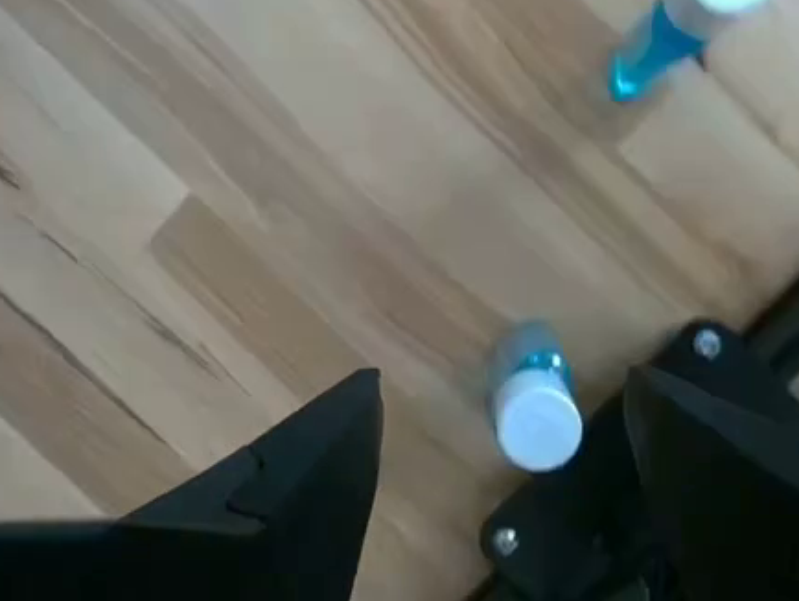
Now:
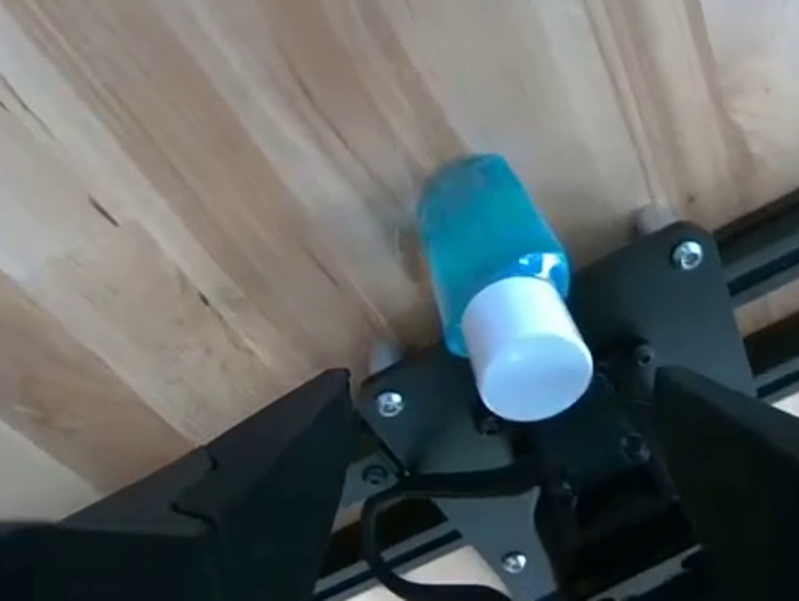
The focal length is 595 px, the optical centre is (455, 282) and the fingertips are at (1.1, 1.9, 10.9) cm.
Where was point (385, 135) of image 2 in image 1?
[457, 334]
